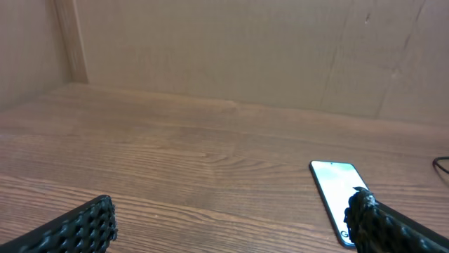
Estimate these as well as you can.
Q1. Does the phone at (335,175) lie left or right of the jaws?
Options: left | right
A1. right

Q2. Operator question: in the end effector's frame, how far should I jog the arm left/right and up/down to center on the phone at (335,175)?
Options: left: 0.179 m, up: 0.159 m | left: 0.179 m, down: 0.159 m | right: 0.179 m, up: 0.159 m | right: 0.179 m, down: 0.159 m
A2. right: 0.179 m, down: 0.159 m

